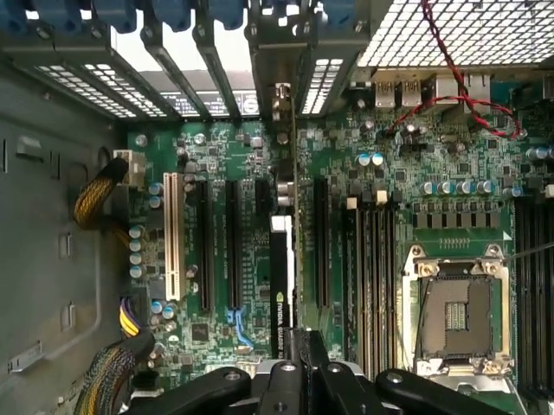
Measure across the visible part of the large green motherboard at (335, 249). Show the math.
True span ≈ 26.4 cm
Edge pixels: (143, 255), (514, 244)
Span in the image = √((514 − 143)² + (255 − 244)²) = 371 px
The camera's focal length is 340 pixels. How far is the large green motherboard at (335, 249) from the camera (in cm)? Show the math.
Distance from the camera = focal length × true span ÷ span in the image = 340 × 26.4 ÷ 371 = 24.2 cm
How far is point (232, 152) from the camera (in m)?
0.242
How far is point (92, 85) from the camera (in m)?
0.167
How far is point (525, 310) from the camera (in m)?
0.241
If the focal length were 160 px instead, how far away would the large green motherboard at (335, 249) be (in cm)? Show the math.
Distance from the camera = focal length × true span ÷ span in the image = 160 × 26.4 ÷ 371 = 11.4 cm
